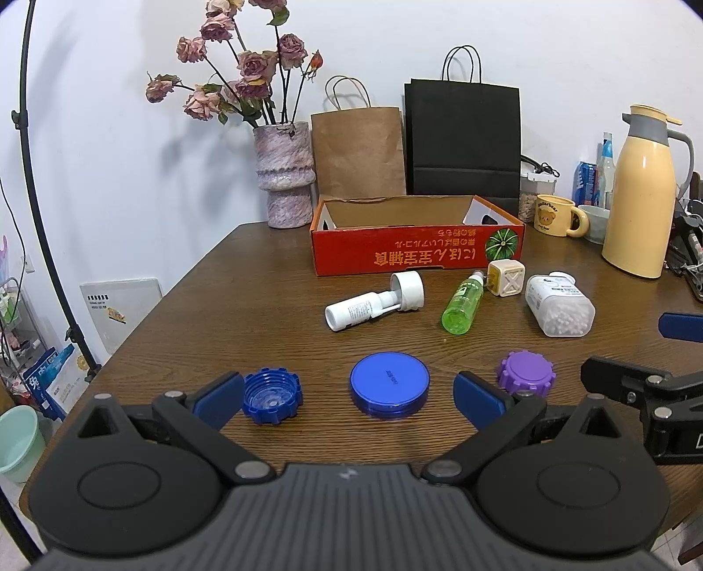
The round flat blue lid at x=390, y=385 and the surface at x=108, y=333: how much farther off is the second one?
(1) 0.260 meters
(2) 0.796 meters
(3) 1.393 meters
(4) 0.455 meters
2
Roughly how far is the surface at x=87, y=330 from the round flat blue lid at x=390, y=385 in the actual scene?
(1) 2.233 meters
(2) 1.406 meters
2
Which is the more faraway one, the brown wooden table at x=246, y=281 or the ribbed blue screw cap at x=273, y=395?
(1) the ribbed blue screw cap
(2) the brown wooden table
2
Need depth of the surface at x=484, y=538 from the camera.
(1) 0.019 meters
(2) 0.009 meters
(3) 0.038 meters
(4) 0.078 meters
3
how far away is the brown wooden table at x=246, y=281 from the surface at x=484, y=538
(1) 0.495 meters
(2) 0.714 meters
1
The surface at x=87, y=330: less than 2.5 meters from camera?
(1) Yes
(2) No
1
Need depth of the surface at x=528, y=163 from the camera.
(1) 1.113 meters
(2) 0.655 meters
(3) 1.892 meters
2
